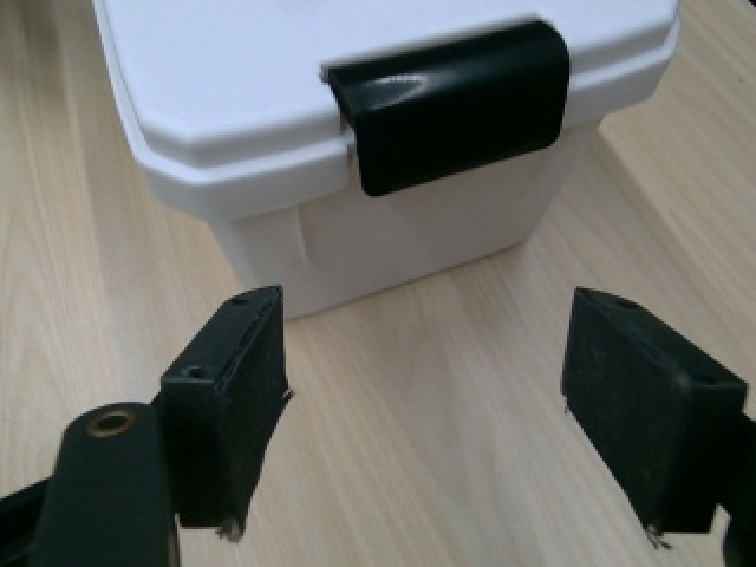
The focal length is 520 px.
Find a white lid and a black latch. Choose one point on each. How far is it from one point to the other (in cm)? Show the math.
White lid: pixel (218, 62), depth ≈ 14.1 cm
Black latch: pixel (454, 105), depth ≈ 14.2 cm
Offset across the image ≈ 6.6 cm
Depth offset = 14.2 - 14.1 = 0.1 cm
Distance = sqrt(offset across the image^2 + depth offset^2) = sqrt(6.6^2 + 0.1^2) = 6.6 cm
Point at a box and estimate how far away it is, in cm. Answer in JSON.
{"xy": [367, 128], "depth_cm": 13.8}
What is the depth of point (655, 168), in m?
0.317
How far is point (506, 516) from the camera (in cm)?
22.6
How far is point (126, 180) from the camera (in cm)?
29.8
